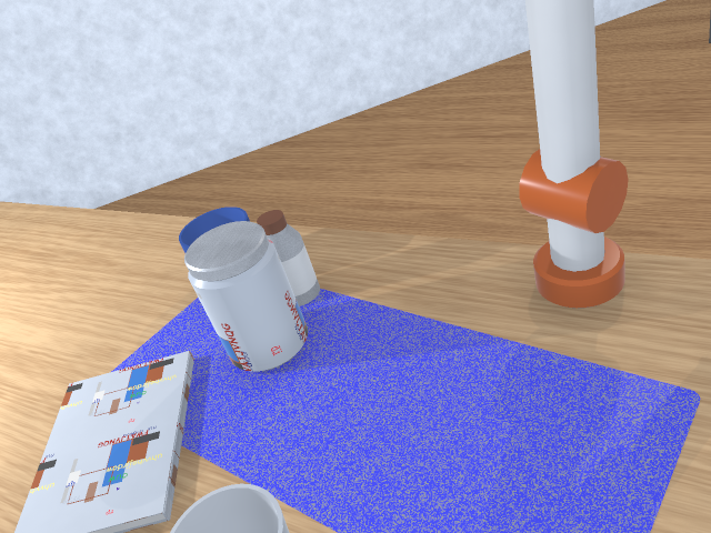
Q: Range to pixel (292, 302)?
A: about 66.0 cm
Q: Compute the depth of the bottle at pixel (291, 255) in camera coordinates.
A: about 70.9 cm
Q: Work out how far the book at pixel (112, 452) is from the camera's viewpoint.
A: about 61.7 cm
Q: Length of the straight line joining the book at pixel (112, 452) and the bottle at pixel (291, 255)?
A: about 26.2 cm
